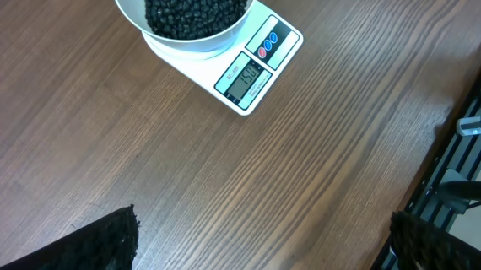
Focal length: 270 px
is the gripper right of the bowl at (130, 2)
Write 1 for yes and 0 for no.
1
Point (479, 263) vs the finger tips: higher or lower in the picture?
lower
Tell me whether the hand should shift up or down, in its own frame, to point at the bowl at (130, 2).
up
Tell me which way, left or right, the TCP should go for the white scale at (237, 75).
left
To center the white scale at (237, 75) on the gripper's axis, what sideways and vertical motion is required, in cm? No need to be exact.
left by 5 centimeters, down by 3 centimeters
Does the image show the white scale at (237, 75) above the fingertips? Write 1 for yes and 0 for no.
1
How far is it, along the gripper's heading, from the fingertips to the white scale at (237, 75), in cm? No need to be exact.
30 centimeters
